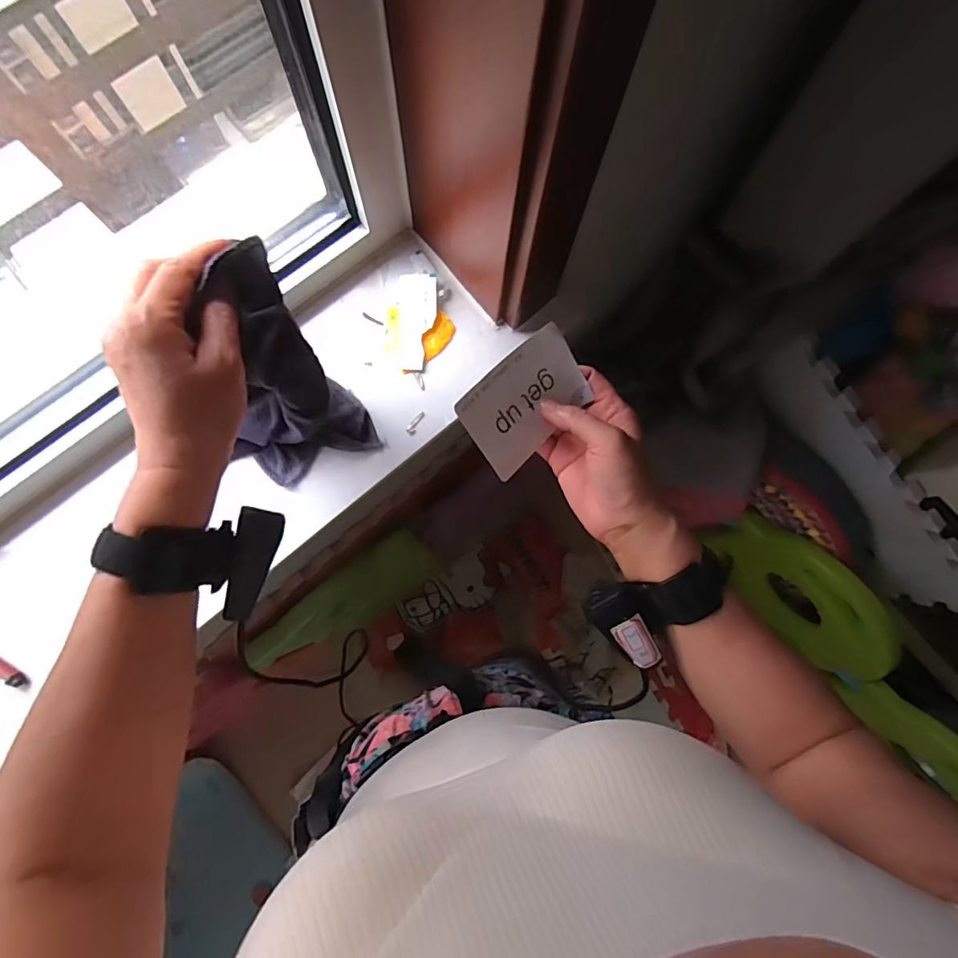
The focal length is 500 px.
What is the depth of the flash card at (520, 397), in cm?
36.5
